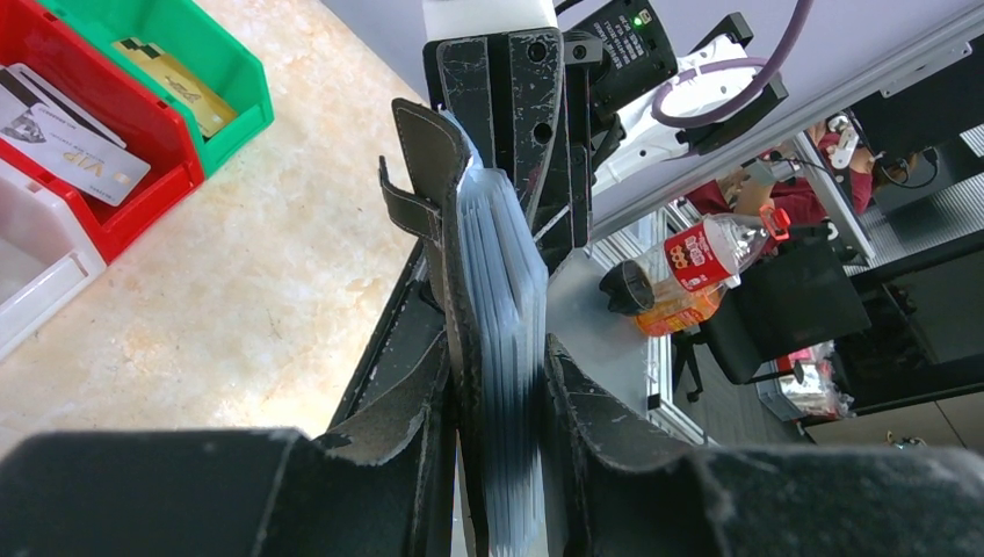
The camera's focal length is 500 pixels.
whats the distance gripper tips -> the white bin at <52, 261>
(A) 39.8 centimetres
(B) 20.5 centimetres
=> A
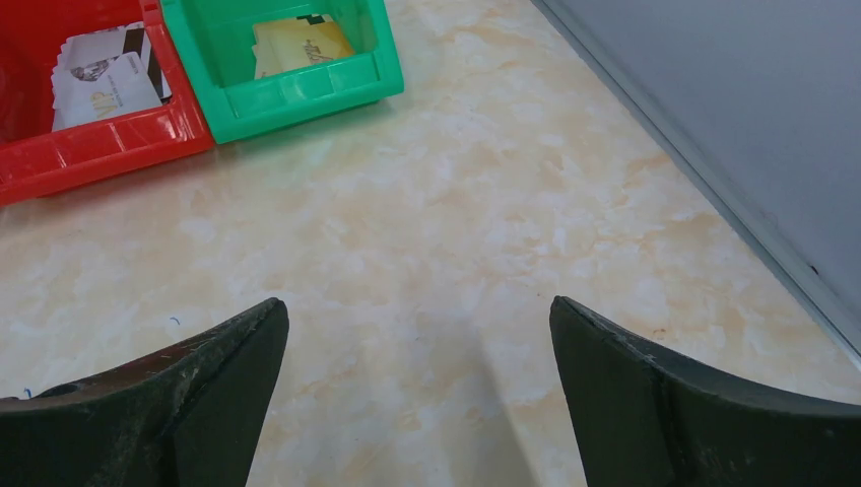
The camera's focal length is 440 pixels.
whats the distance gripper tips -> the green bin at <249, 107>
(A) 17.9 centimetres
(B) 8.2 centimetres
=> A
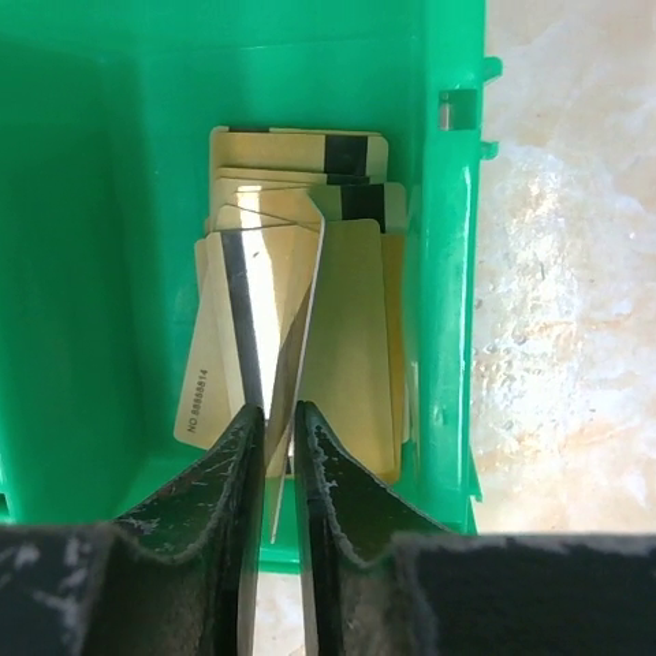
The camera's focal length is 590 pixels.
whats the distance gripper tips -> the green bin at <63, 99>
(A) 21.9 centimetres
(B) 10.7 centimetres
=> B
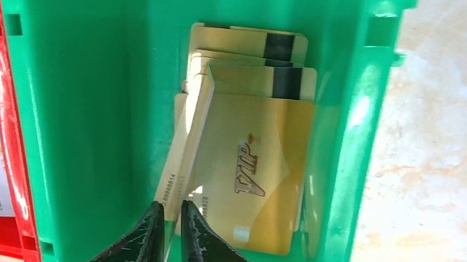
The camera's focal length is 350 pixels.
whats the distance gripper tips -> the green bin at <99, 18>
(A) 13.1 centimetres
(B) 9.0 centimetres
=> B
